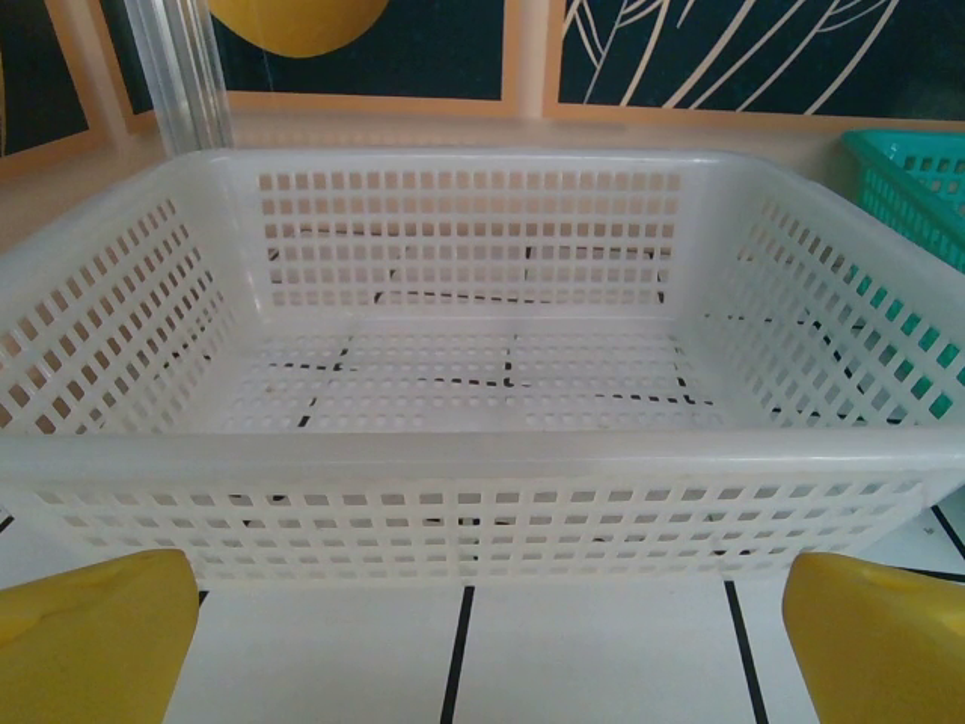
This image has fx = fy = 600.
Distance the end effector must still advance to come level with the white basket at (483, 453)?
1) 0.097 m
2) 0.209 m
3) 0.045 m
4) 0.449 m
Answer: 3
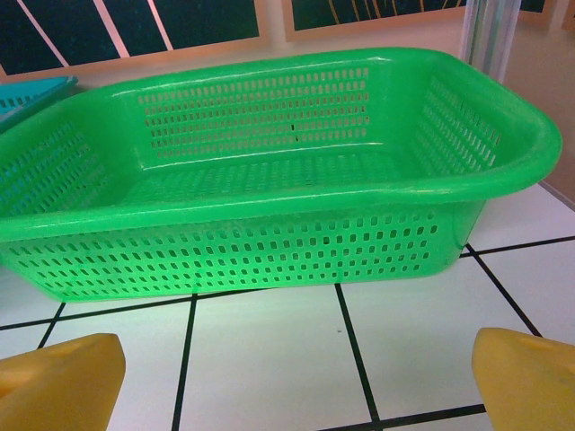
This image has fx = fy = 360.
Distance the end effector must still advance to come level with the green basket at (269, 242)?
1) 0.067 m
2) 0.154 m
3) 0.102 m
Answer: 3
